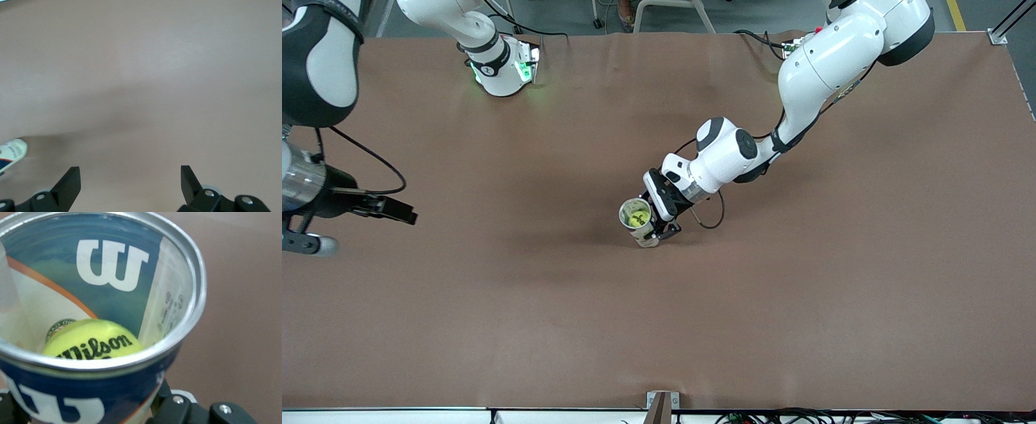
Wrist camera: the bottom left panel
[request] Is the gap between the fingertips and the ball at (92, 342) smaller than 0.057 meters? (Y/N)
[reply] Y.
